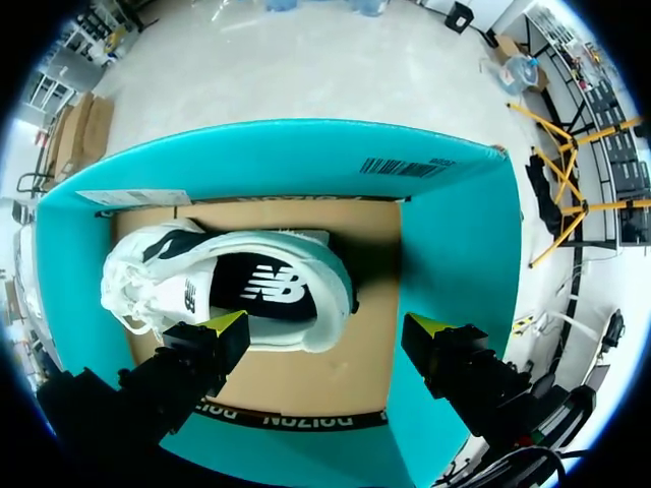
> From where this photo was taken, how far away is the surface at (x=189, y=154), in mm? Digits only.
76
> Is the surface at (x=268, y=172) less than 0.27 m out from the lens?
yes
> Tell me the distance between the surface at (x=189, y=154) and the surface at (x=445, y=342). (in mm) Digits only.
133
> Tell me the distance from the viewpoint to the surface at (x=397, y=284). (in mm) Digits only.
215
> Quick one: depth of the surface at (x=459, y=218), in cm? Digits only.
11
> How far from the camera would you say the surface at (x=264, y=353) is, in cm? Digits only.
21
